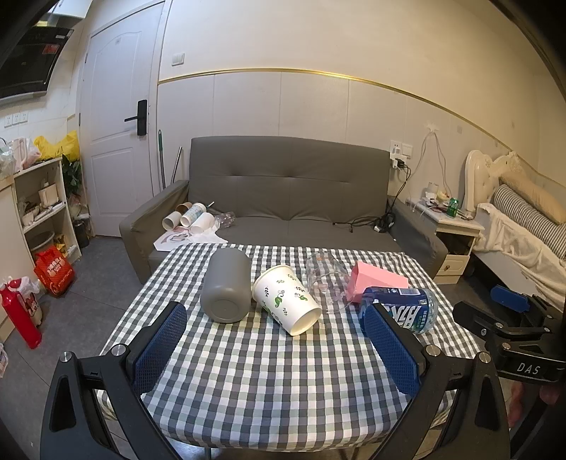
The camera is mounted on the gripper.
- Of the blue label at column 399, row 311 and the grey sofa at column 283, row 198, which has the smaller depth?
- the blue label
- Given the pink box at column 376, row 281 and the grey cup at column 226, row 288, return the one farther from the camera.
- the pink box
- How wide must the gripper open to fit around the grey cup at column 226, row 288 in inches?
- 2.6 inches
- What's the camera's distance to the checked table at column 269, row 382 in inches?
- 8.3 inches
